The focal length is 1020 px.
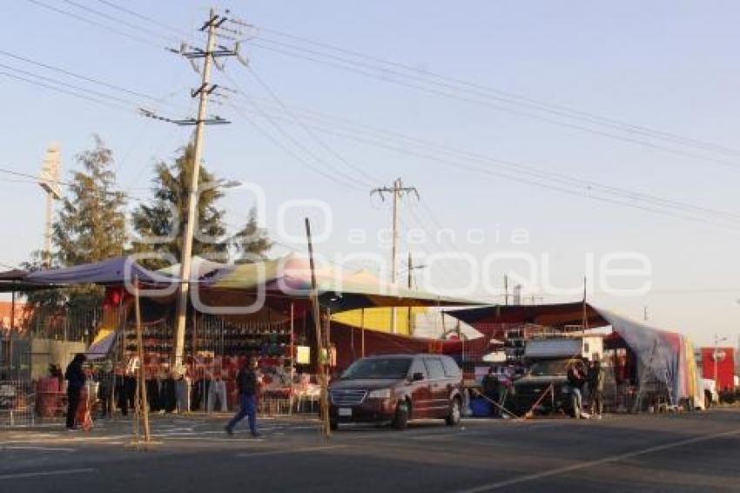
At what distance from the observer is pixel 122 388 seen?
28766 mm

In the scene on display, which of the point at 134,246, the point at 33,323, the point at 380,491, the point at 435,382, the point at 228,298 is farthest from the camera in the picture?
the point at 134,246

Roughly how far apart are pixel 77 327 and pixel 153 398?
25.1 ft

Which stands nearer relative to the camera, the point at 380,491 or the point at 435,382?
the point at 380,491

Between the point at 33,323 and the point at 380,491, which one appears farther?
the point at 33,323

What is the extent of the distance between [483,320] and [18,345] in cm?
2000

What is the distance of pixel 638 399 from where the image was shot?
119 feet

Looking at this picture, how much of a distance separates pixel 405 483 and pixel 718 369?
4209cm

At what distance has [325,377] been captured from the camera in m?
20.8

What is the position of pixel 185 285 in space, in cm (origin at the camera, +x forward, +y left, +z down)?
(3312, 602, 126)

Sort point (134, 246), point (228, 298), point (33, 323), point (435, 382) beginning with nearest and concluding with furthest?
point (435, 382), point (228, 298), point (33, 323), point (134, 246)

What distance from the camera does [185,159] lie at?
6400cm

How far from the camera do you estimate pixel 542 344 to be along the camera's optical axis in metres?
33.2

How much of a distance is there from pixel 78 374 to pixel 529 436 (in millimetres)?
9991

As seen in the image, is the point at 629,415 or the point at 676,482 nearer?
the point at 676,482

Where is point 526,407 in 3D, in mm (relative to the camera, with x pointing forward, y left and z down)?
(31016, -4758, 4891)

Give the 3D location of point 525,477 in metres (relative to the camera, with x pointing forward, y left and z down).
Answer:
(13.14, -2.00, 2.98)

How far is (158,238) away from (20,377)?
33.0 m

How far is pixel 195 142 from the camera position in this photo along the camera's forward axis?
37.4 meters

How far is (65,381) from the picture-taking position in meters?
26.5

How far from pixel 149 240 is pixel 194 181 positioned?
26043 millimetres

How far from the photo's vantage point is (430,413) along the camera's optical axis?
2408 cm

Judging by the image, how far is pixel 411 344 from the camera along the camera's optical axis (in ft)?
138
